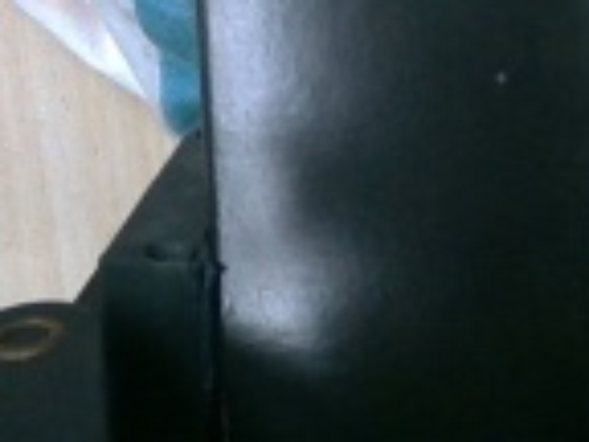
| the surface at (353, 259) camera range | 7 centimetres |
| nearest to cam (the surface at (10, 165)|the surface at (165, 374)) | The surface at (165, 374) |
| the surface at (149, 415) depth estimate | 8 centimetres |
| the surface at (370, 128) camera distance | 7 centimetres |
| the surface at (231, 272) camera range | 7 centimetres |
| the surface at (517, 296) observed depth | 7 centimetres |
